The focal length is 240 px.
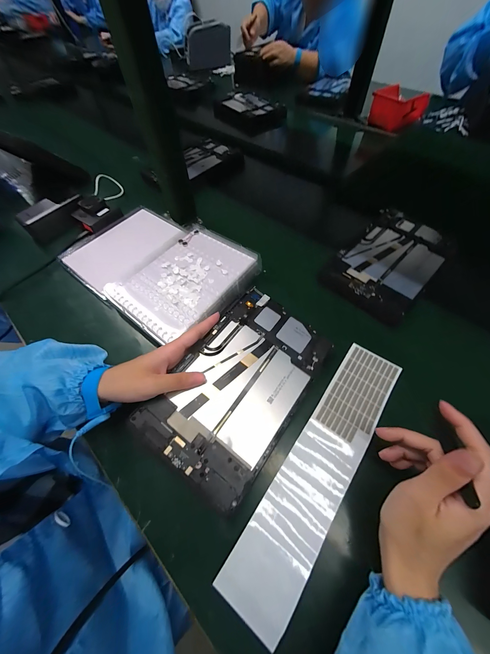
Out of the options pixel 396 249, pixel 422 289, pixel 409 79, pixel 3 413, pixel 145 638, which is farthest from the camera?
pixel 409 79

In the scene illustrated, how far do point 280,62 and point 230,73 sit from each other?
36.1 centimetres

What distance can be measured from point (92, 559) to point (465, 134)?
122.1cm

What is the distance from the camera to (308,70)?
0.957 meters

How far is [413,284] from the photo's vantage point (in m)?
0.389

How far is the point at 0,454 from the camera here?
194 mm

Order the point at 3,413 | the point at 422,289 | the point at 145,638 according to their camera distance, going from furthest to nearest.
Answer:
the point at 422,289 > the point at 3,413 > the point at 145,638

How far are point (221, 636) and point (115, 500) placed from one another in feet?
0.641

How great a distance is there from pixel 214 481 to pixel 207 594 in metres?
0.095

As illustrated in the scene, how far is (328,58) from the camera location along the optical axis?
917mm

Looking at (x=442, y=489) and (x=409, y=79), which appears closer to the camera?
(x=442, y=489)

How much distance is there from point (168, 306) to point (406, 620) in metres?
0.394

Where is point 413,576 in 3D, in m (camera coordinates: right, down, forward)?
(0.135, 0.199, 0.189)

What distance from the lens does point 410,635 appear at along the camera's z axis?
168 mm

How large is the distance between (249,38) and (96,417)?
4.774ft

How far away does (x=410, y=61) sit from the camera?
4.215 feet

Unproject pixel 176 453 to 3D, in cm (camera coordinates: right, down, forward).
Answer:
(-7.3, 13.6, 25.5)

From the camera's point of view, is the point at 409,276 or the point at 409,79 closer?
the point at 409,276

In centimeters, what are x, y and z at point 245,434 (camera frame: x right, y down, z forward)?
(0.0, 12.4, 27.3)

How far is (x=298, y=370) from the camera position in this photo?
0.310m

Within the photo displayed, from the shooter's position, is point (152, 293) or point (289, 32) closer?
point (152, 293)

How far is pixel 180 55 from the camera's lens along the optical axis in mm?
1165

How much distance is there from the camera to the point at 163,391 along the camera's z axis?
0.269 meters
